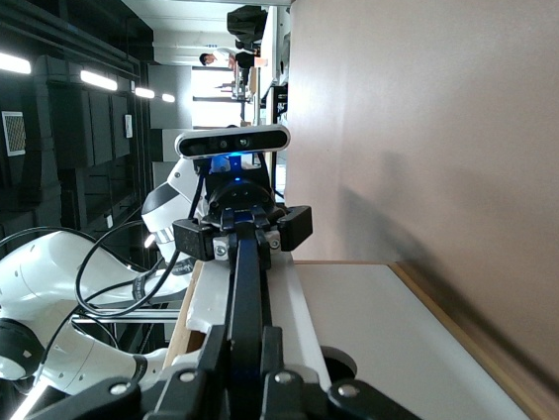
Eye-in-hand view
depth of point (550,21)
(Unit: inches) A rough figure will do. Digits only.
8
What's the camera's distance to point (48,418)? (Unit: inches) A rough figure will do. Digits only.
4
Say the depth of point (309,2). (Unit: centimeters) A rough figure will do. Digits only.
95
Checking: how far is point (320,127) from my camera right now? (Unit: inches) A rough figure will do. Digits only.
32
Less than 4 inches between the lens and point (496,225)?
no
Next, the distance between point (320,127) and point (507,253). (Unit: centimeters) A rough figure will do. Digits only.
61
